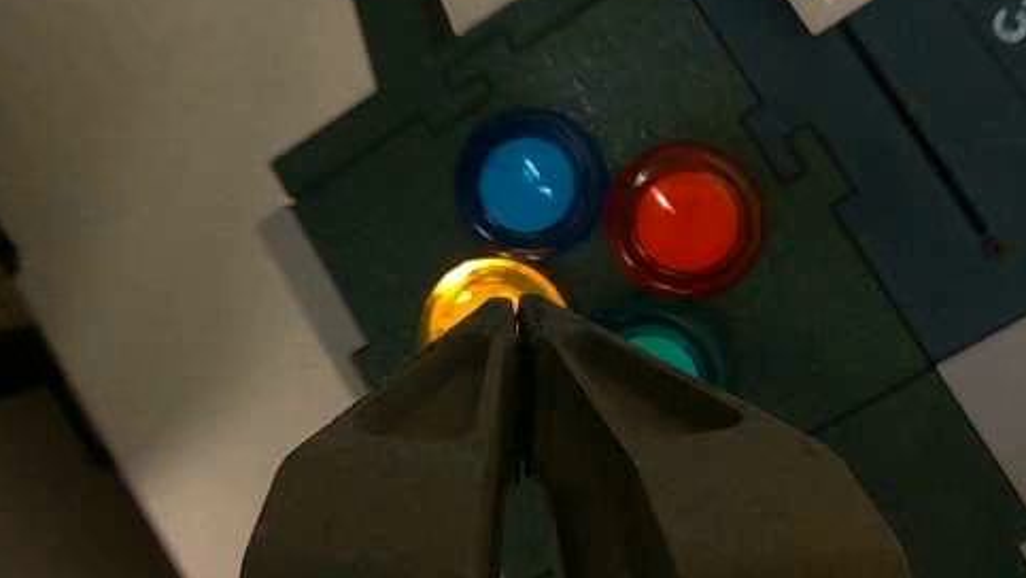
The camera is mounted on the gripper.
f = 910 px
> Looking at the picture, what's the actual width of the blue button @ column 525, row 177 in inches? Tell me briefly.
Around 0.8 inches, I'd say.
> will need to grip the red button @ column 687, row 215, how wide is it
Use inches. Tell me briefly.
About 1.2 inches, judging by the image.
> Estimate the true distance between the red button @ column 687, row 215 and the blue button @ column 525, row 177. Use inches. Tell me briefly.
Roughly 1.3 inches.
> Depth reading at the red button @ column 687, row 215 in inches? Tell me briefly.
I'd estimate 7.1 inches.
